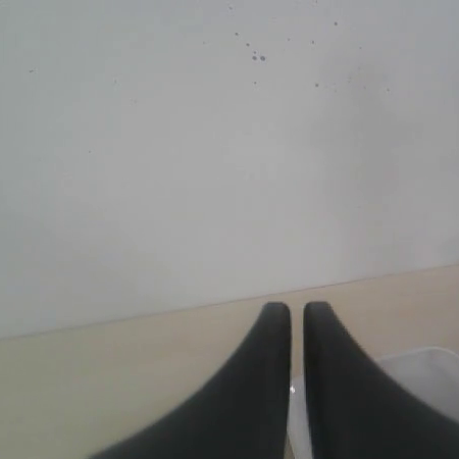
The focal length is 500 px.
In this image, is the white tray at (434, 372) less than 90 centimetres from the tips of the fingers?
Yes
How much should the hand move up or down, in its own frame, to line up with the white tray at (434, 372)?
Down by 24.1 centimetres
